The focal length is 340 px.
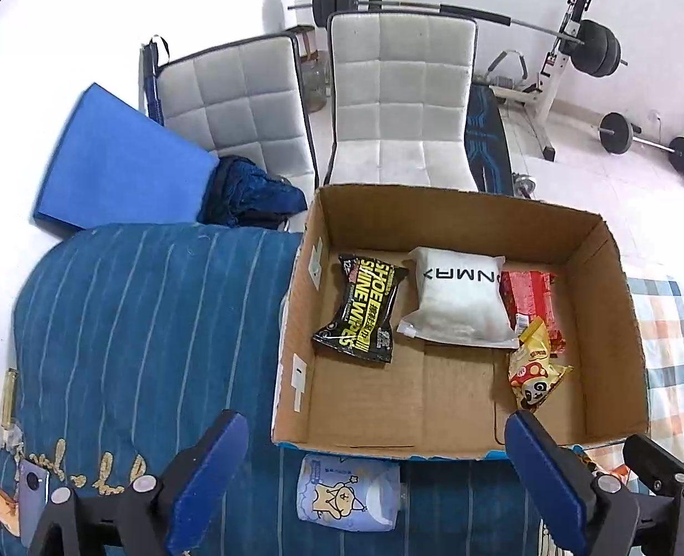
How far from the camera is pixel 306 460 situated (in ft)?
0.970

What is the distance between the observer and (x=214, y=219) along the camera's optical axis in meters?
0.814

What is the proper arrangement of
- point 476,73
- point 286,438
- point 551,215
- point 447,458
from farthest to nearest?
point 476,73 → point 551,215 → point 286,438 → point 447,458

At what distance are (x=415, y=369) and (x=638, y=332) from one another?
0.824 ft

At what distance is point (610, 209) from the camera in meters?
1.380

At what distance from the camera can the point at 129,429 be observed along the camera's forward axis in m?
0.338

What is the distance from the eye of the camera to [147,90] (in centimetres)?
68.1

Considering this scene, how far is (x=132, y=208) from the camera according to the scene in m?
0.627

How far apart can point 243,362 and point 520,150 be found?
181.4cm

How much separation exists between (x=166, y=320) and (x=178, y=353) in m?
0.051

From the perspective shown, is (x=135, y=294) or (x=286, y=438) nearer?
(x=286, y=438)

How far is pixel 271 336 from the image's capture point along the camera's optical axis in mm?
391

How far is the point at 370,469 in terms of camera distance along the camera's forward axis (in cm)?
28.7

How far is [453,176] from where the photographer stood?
940mm

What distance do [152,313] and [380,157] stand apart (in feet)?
2.628

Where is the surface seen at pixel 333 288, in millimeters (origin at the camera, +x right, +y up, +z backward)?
(-10, -13, -411)

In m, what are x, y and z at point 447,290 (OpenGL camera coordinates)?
(0.108, -0.012, -0.339)

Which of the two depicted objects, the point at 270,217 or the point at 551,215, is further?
the point at 270,217

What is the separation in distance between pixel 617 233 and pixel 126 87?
2.061m

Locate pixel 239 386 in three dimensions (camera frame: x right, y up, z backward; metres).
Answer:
(-0.120, -0.121, -0.363)

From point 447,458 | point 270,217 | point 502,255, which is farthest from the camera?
point 270,217

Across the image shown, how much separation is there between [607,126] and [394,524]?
8.138 feet

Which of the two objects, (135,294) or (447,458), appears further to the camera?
(135,294)
